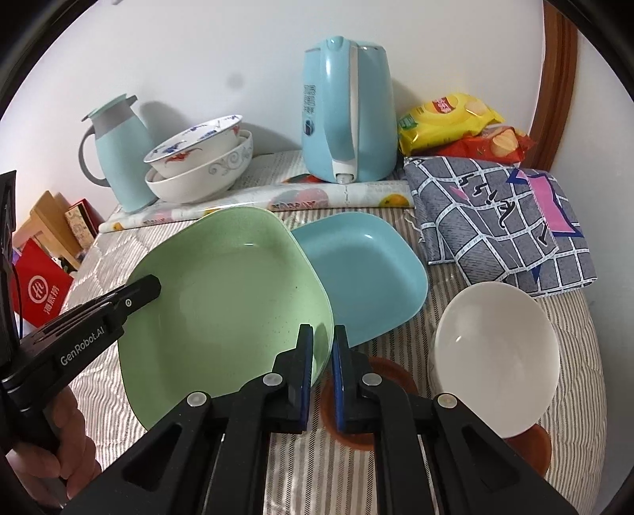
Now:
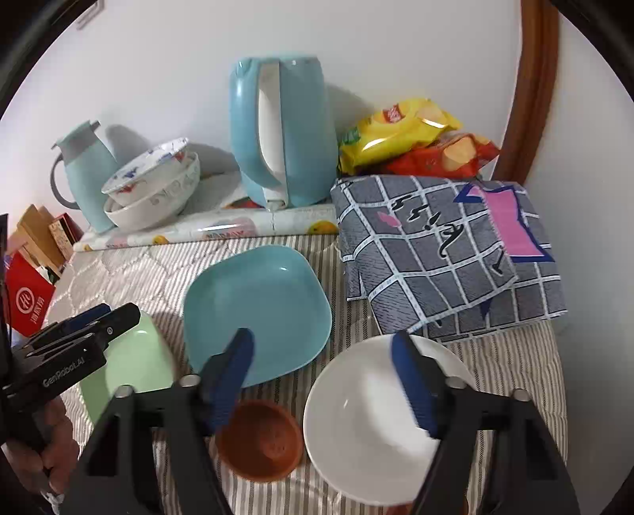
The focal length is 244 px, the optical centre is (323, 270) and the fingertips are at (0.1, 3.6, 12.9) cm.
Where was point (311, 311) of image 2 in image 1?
[402, 275]
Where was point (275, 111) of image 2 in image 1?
[354, 89]
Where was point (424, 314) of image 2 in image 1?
[507, 266]
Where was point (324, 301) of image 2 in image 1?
[417, 264]
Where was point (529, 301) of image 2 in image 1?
[569, 269]
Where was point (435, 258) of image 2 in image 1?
[498, 228]
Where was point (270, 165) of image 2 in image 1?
[352, 137]
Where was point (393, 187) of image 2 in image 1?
[458, 166]
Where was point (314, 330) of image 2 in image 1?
[406, 292]
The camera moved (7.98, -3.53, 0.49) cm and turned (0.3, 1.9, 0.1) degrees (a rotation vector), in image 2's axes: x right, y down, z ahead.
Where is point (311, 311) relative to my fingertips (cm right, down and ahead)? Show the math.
In image 1: (402, 275)
Lens distortion: small
Without the rotation = (402, 275) rotated by (-0.3, -1.9, -0.1) degrees = (393, 276)
Disparity in x = 393 - 311 = 82 px
Pixels from centre = 393 - 323 = 70 px
Depth = (focal length * move right - pixels from centre * move ahead) / disparity = (244 * 7.98 - 70 * 0.49) / 82 = (1947.12 - 34.3) / 82 = 1912.82 / 82 = 23.3 cm
Right of the camera = (x - centre x) * depth / focal length = (311 - 323) * 23.3 / 244 = -1.1 cm
Down from the camera = (y - centre y) * depth / focal length = (311 - 270) * 23.3 / 244 = 3.9 cm
Offset = (right, down, depth) - fingertips = (-1.1, 3.9, 23.3) - (0.1, 3.6, 12.9) = (-1.2, 0.3, 10.4) cm
Between the fingers? no
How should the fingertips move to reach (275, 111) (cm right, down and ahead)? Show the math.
In image 1: (354, 89)
Lens distortion: too large to triangulate
Depth by eye ~ 22.2 cm
Right of the camera ~ -5.1 cm
Down from the camera ~ -17.3 cm
Offset = (right, down, depth) - fingertips = (-5.1, -17.3, 22.2) - (0.1, 3.6, 12.9) = (-5.2, -20.9, 9.3) cm
Between the fingers? no
